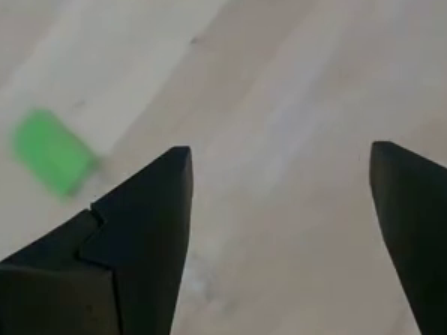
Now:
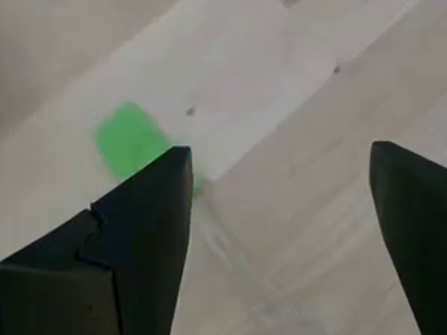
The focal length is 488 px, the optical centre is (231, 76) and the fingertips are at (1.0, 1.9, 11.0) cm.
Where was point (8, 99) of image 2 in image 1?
out of view
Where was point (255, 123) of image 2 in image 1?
[131, 103]
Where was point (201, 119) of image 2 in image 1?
[89, 109]
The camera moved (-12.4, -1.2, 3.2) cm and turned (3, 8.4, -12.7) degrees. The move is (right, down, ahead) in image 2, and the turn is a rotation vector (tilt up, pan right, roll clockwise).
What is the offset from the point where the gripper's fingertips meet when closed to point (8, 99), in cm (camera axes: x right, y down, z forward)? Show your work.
Same point in image 1: out of view, so can't triangulate
Depth ≈ 26.7 cm
Right of the camera = (x - centre x) · depth / focal length = (8 - 231) · 26.7 / 488 = -12.2 cm
Down from the camera = (y - centre y) · depth / focal length = (99 - 76) · 26.7 / 488 = 1.3 cm
From the fingertips = (right, down, depth) - fingertips = (-12.2, 1.3, 26.7) - (1.0, 1.9, 11.0) = (-13.2, -0.6, 15.7) cm
Between the fingers? no
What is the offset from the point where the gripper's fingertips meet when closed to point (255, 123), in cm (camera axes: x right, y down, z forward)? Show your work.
Same point in image 1: (131, 103)
Lens distortion: small
Corrected for the turn = (131, 103) rotated by (-3, -8.4, 12.7) degrees = (47, 98)
Shift in x = 47 - 255 = -208 px
Pixels from centre = 47 - 231 = -184 px
Depth = (focal length · move right - pixels from centre · move ahead) / shift = (488 · (-12.4) - (-184) · 3.2) / (-208) = (-6051.2 - (-588.8)) / (-208) = -5462.4 / (-208) = 26.3 cm
Right of the camera = (x - centre x) · depth / focal length = (255 - 231) · 26.3 / 488 = 1.3 cm
Down from the camera = (y - centre y) · depth / focal length = (123 - 76) · 26.3 / 488 = 2.5 cm
From the fingertips = (right, down, depth) - fingertips = (1.3, 2.5, 26.3) - (1.0, 1.9, 11.0) = (0.3, 0.6, 15.3) cm
Between the fingers? no
